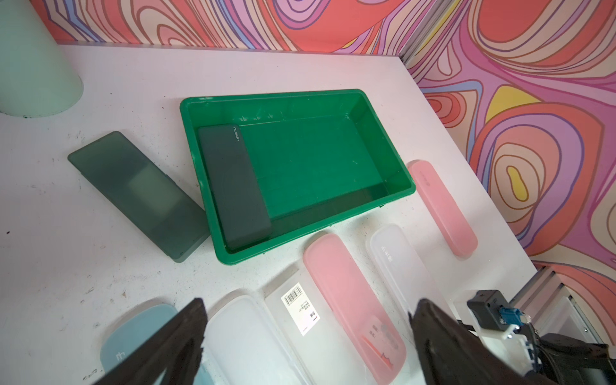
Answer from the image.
Which way is the dark green case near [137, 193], left or right of the gripper jaws? -> Hmm, left.
How far forward must the end effector still travel before its fingertips draw even with the dark green case? -> 19.6 cm.
